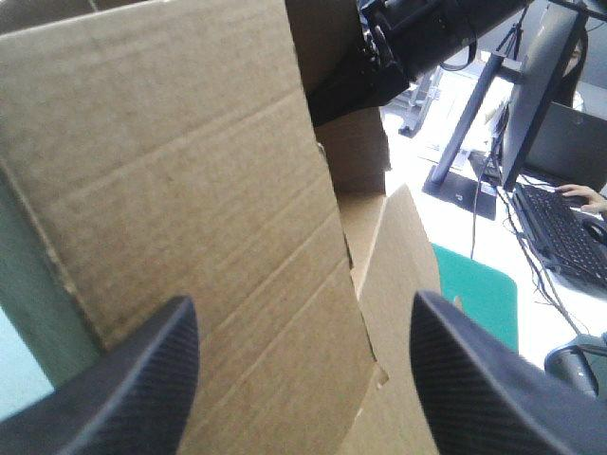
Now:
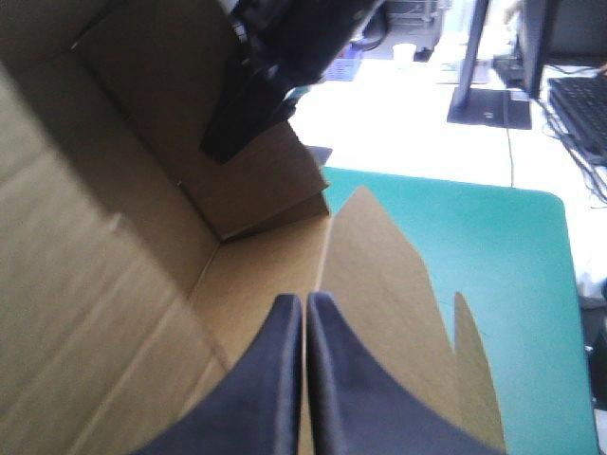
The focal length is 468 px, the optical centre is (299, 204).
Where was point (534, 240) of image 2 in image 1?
[485, 308]
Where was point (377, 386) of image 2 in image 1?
on the gripper
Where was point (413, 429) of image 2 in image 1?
on the gripper
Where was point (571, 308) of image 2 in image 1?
hidden
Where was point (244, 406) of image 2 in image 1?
on the gripper
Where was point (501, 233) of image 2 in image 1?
[458, 295]
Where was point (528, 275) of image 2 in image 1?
hidden
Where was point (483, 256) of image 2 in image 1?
hidden
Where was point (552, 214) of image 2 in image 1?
[504, 292]
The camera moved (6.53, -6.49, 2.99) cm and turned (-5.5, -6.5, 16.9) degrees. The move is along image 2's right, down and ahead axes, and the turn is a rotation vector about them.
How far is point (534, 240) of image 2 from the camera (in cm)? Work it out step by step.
Same point in image 1: (485, 308)
Lens distortion: small
With the camera's turn undone = (485, 308) rotated by (5.5, 6.5, -16.9) degrees = (564, 198)
Shift in y = 198 - 240 = -42 px
Pixels from centre = 198 - 204 = -6 px
Depth = (focal length * move down - pixels from centre * move ahead) / shift = (468 * (-6.49) - (-6) * 2.99) / (-42) = (-3037.32 - (-17.94)) / (-42) = -3019.38 / (-42) = 71.9 cm
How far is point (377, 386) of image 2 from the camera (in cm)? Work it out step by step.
Same point in image 1: it moves with the camera, so can't triangulate
Estimated depth: about 7.6 cm
